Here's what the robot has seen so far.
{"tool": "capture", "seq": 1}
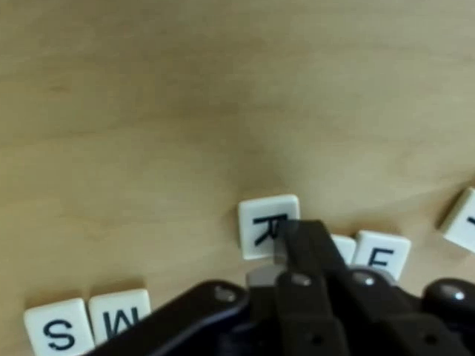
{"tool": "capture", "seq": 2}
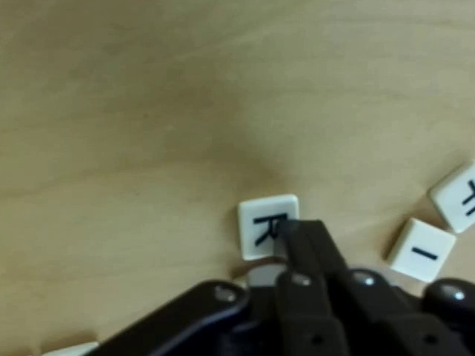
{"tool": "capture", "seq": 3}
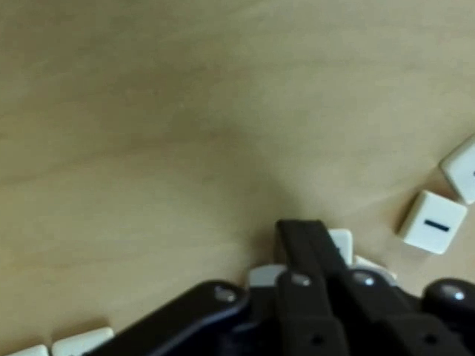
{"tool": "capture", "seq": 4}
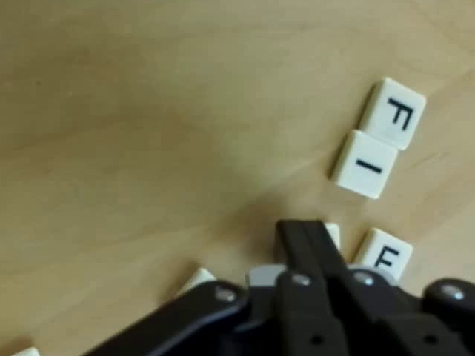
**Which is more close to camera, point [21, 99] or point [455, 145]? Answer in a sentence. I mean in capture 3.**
Checking point [21, 99] against point [455, 145], the one with less depth is point [21, 99].

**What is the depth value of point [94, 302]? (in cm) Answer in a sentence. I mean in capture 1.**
The camera is separated from point [94, 302] by 16.4 cm.

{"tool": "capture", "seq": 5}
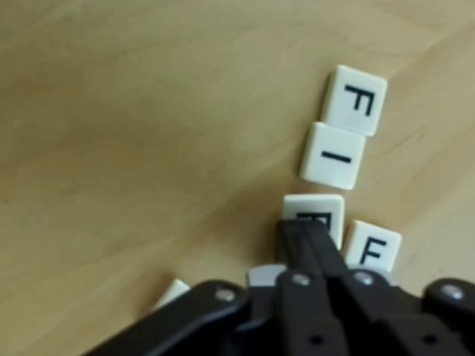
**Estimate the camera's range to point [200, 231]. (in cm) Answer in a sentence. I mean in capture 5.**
Point [200, 231] is at a depth of 16.5 cm.

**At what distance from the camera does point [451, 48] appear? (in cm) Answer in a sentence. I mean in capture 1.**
Point [451, 48] has a depth from the camera of 16.7 cm.

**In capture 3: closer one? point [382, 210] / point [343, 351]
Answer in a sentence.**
Between point [382, 210] and point [343, 351], the one that comes first in depth is point [343, 351].

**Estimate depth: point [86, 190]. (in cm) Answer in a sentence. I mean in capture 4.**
Relative to the camera, point [86, 190] sits at a depth of 14.6 cm.

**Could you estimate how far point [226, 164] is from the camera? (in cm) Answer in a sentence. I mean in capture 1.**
The camera is separated from point [226, 164] by 16.3 cm.

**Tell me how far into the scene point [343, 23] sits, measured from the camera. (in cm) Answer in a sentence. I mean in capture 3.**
Point [343, 23] lies at roughly 15.7 cm from the camera.

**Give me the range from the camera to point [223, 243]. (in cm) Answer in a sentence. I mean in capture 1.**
From the lens, point [223, 243] is about 17.1 cm away.

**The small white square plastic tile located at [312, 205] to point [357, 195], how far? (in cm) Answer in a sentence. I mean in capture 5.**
The real-world distance between the small white square plastic tile located at [312, 205] and point [357, 195] is approximately 1.8 cm.

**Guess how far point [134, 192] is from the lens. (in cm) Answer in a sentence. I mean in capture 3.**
Measured from the camera, point [134, 192] is 15.4 cm away.

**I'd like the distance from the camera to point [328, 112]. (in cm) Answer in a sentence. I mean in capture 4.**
Point [328, 112] appears at a camera distance of 17.3 cm.

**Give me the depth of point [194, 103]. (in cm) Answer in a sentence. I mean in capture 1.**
The depth at point [194, 103] is 15.4 cm.

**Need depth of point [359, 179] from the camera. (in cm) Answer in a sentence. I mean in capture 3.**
Seen from the camera, point [359, 179] lies at a depth of 17.6 cm.

